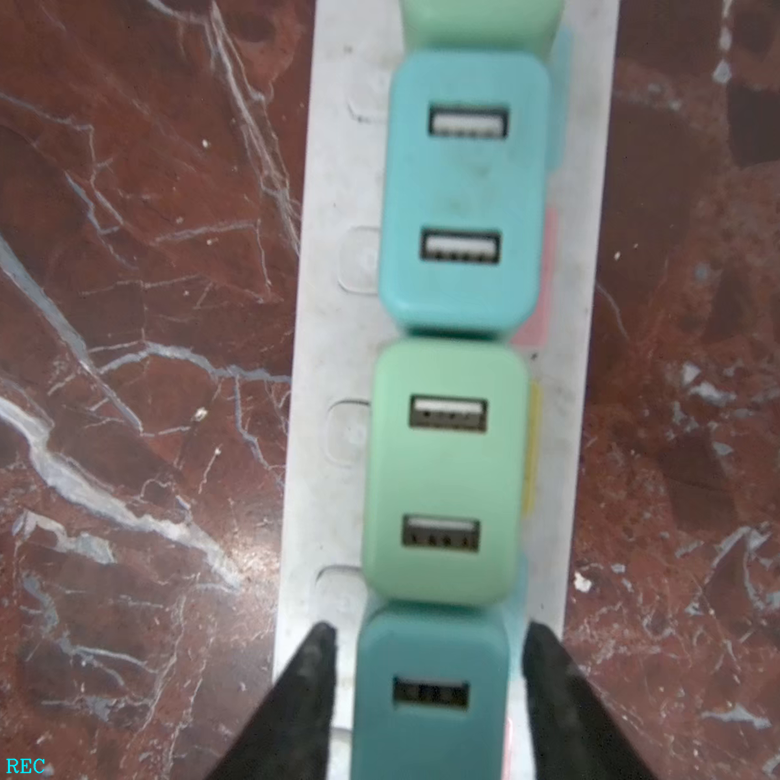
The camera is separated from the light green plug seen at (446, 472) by seventy millimetres.
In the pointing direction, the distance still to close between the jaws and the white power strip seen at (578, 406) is thirty-nine millimetres.
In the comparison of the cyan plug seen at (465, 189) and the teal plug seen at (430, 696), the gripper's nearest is the teal plug.
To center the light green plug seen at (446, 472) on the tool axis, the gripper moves five millimetres right and forty-five millimetres up.
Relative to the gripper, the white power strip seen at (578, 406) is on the right.
